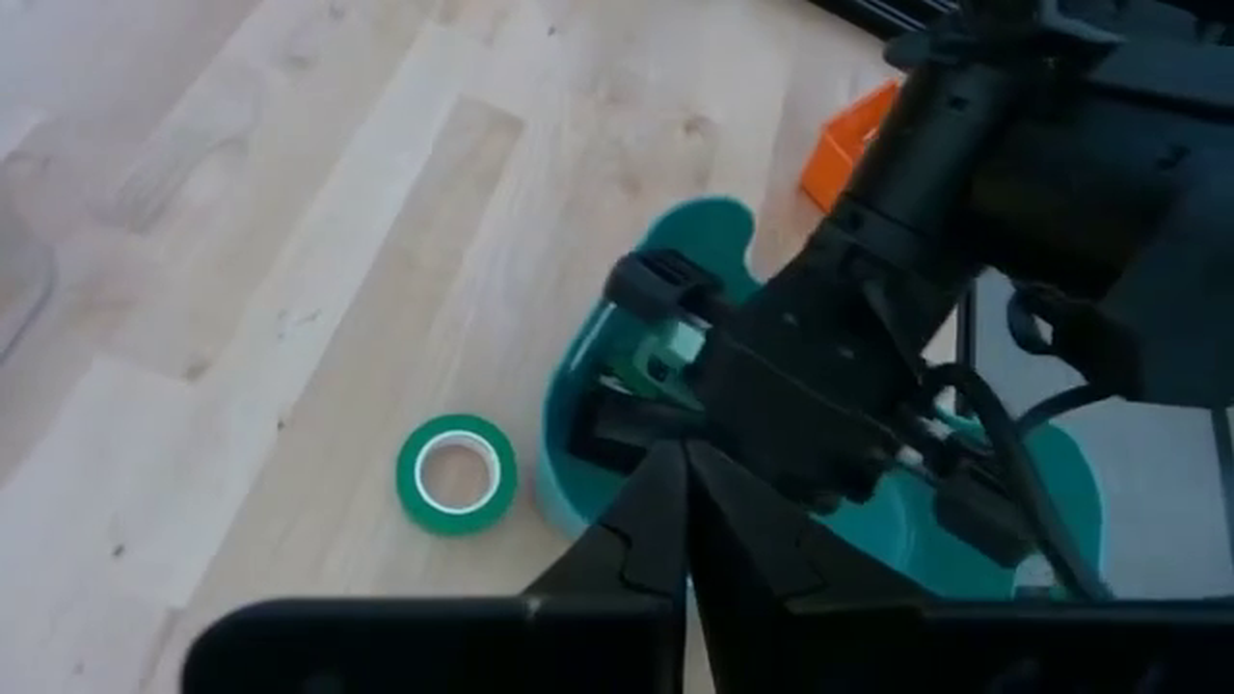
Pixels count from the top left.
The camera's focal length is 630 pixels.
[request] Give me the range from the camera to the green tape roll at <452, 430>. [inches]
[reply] The green tape roll at <452, 430> sits about 12.9in away.
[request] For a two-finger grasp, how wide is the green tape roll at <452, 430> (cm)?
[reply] 5.9cm, roughly.
